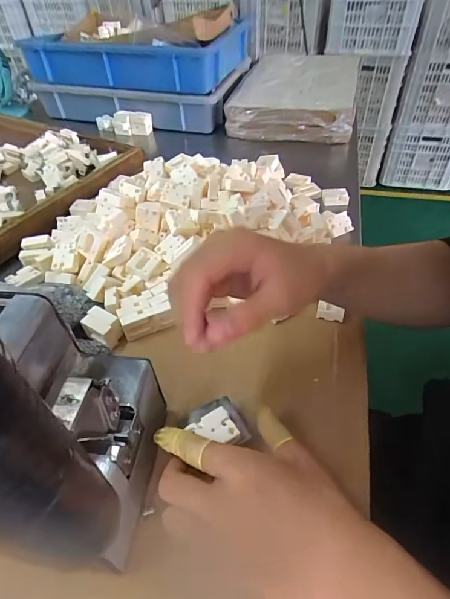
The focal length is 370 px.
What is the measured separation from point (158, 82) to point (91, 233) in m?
0.463

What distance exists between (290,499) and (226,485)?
0.038 meters

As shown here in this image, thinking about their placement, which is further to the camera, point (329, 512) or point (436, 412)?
point (436, 412)

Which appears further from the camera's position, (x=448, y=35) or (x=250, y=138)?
(x=448, y=35)

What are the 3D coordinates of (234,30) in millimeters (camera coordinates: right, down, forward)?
(19, -525, 726)

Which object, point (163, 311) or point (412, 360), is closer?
point (163, 311)

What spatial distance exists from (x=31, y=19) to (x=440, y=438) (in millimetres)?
2577

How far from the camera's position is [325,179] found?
0.770 m

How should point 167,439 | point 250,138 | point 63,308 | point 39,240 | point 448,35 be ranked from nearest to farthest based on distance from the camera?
point 167,439
point 63,308
point 39,240
point 250,138
point 448,35

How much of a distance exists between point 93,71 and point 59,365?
0.721 meters

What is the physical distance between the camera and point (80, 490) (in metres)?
0.131

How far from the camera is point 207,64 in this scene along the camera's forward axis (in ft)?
2.334

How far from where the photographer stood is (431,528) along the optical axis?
454 millimetres

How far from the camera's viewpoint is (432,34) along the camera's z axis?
146.4 centimetres

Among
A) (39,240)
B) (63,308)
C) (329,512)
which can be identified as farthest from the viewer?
(39,240)

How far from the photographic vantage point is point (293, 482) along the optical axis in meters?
0.222

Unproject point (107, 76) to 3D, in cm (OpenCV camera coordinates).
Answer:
(-23.5, -44.7, 74.6)

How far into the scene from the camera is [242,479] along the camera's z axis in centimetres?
22.3

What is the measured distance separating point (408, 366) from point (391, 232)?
1.743 m

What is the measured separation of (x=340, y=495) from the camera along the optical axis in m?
0.218

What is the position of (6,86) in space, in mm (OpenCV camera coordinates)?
(-512, -502, 876)

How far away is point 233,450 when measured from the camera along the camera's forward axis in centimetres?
23.8

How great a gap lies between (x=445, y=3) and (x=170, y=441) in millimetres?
1883
